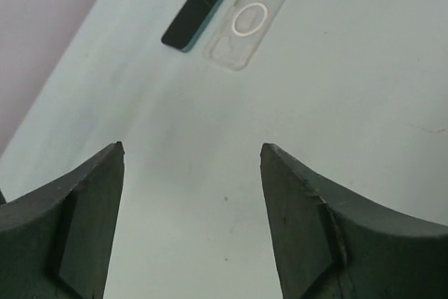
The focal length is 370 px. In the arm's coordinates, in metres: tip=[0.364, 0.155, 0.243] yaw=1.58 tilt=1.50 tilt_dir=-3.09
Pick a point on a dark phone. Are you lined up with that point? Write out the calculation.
Dark phone: at (191, 20)
Where the gripper would land if it went straight down: (349, 254)
Offset right in the picture ≈ -0.147 m
Offset up in the picture ≈ 0.359 m
Picture right, in the arm's axes = (cos(yaw), sin(yaw)) = (cos(1.58), sin(1.58)) = (-0.009, 1.000)
Picture up, in the arm's axes = (-sin(yaw), cos(yaw)) = (-1.000, -0.009)
Move = offset right * picture right + offset up * picture up = -0.147 * (-0.009, 1.000) + 0.359 * (-1.000, -0.009) = (-0.358, -0.150) m
New position = tip + move = (0.364, 0.155) + (-0.358, -0.150) = (0.006, 0.005) m
Length of the move = sqrt((-0.358)^2 + (-0.150)^2) = 0.388 m
Lined up (within 0.02 m)? 0.388 >= 0.02, so no
